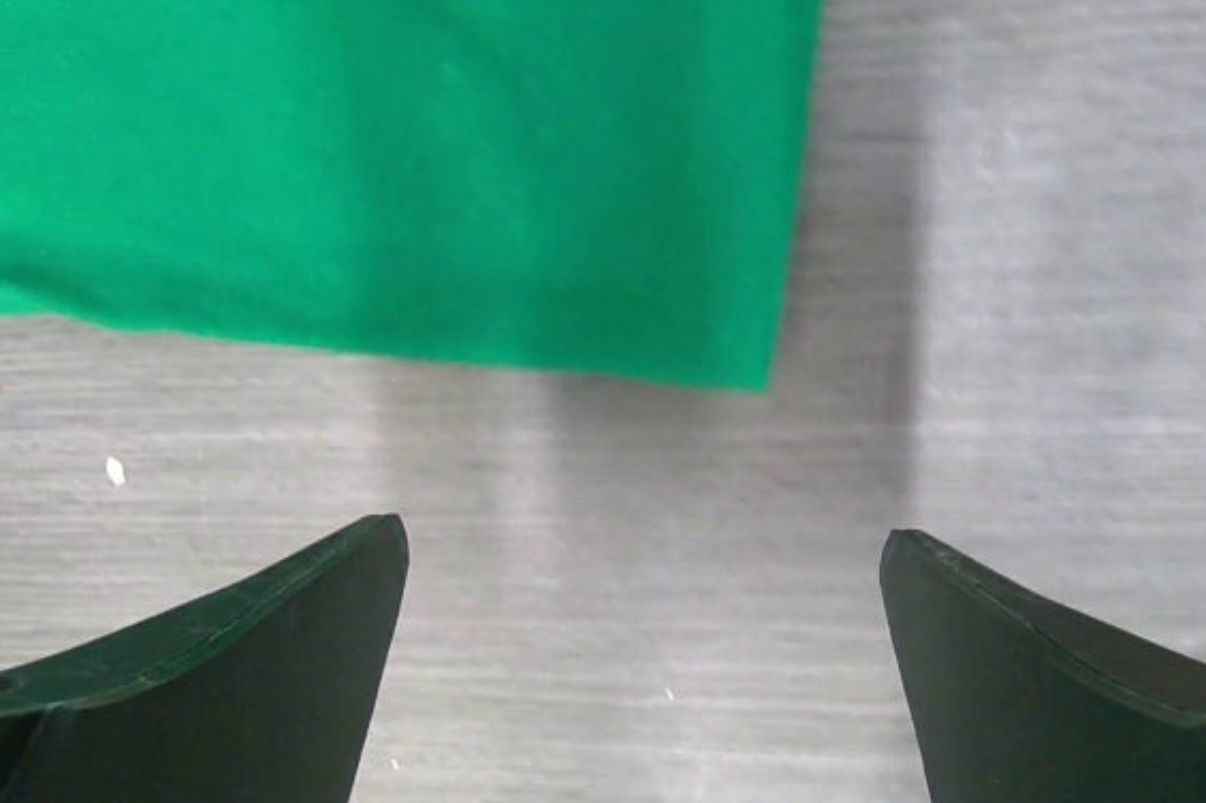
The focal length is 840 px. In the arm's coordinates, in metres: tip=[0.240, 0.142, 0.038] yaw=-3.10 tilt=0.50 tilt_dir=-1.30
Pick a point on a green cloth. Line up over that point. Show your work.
Green cloth: pixel (483, 148)
Going straight down, the gripper lands at: (655, 487)
Error right in the image ~ -0.030 m
Error up in the image ~ 0.065 m
Image right, in the arm's axes = (cos(yaw), sin(yaw)) = (cos(-3.10), sin(-3.10)) = (-0.999, -0.042)
Image up, in the arm's axes = (-sin(yaw), cos(yaw)) = (0.042, -0.999)
Move = error right * image right + error up * image up = -0.030 * (-0.999, -0.042) + 0.065 * (0.042, -0.999) = (0.033, -0.064) m
New position = tip + move = (0.240, 0.142) + (0.033, -0.064) = (0.273, 0.078) m
Length of the move = sqrt(0.033**2 + (-0.064)**2) = 0.072 m
Lined up already (within 0.02 m)? 0.072 >= 0.02, so no
